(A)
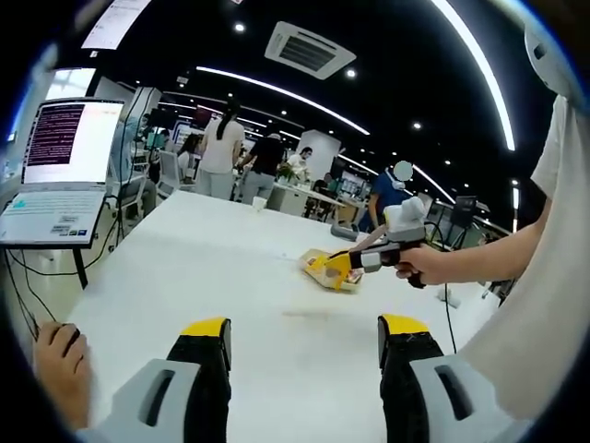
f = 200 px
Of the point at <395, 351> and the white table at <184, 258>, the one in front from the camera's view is the point at <395, 351>.
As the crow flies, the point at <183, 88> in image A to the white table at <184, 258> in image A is 6.18 m.
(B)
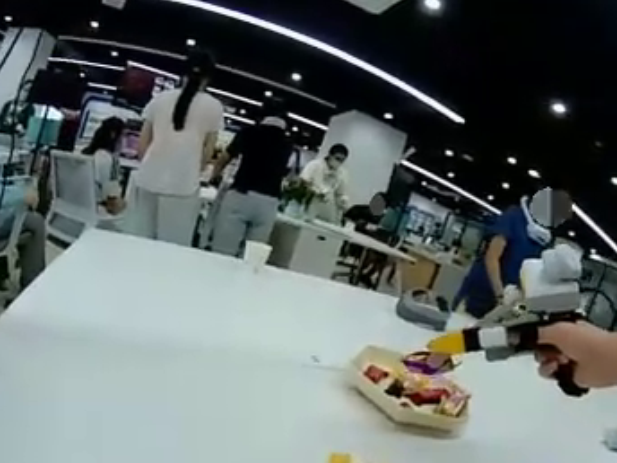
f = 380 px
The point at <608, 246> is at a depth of 4.59 m.
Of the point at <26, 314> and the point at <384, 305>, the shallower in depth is the point at <26, 314>.
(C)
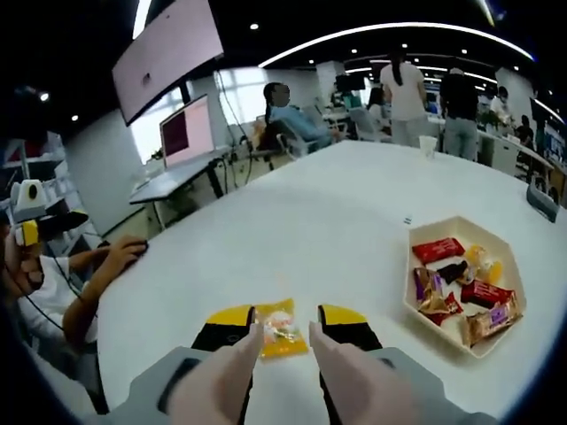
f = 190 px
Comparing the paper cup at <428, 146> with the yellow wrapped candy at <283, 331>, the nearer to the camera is the yellow wrapped candy.
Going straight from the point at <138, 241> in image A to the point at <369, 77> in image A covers 3.19 m.
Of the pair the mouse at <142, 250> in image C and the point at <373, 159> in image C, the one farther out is the point at <373, 159> in image C.
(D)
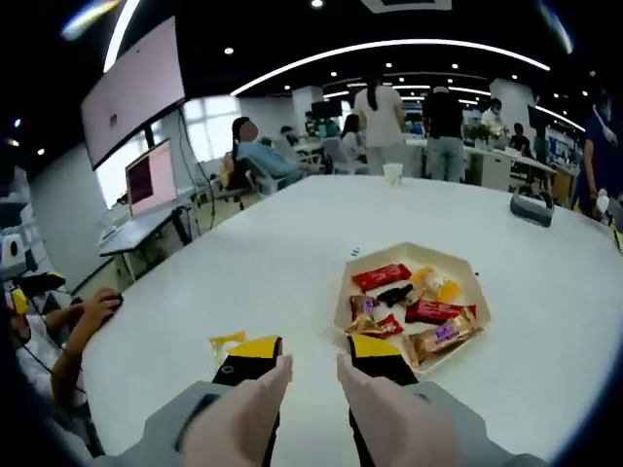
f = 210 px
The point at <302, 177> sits 1.80 m from the camera.
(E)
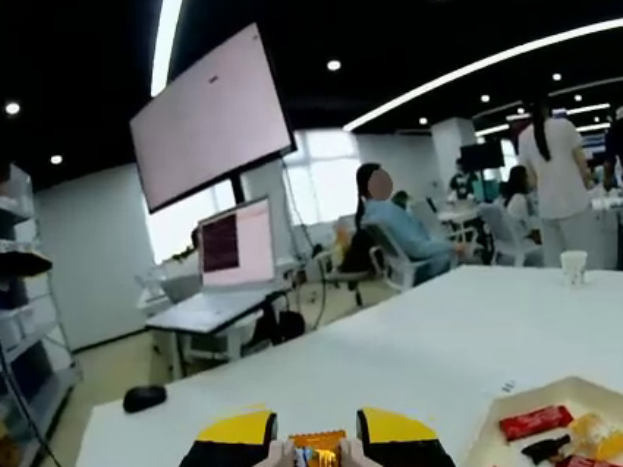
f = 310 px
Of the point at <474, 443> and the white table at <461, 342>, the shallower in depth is the point at <474, 443>.
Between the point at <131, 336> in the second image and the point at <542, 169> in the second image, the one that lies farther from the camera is the point at <542, 169> in the second image.
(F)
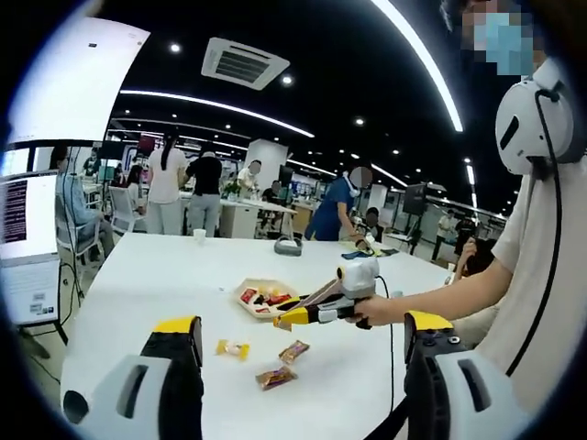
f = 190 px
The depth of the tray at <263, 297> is 0.60 m.
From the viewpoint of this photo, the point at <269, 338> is 0.43 m away.
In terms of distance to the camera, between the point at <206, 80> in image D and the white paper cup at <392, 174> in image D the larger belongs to the point at <206, 80> in image D.
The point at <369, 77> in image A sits 2.12 m from the camera.
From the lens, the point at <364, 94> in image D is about 1.39 m away.
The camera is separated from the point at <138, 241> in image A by 0.38 m.
